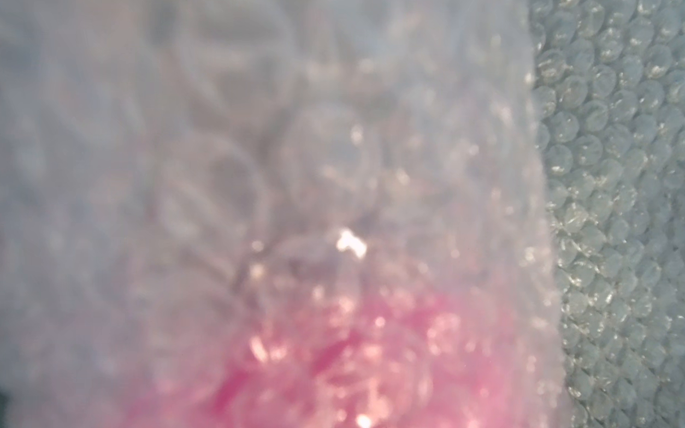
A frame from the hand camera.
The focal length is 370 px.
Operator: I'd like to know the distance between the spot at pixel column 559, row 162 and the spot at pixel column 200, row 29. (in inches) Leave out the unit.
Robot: 4.0
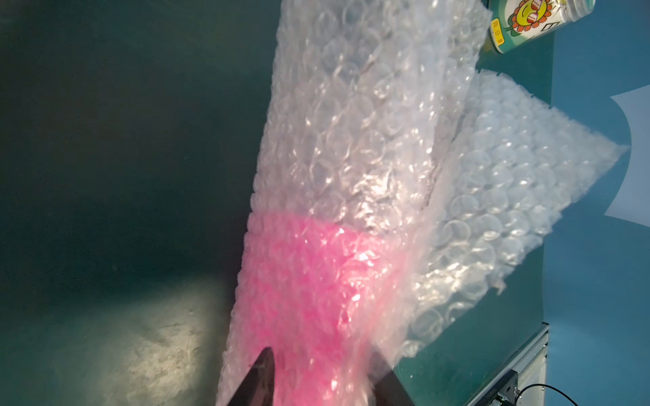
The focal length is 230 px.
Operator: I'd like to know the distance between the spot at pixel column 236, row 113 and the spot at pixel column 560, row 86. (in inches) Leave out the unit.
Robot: 24.0
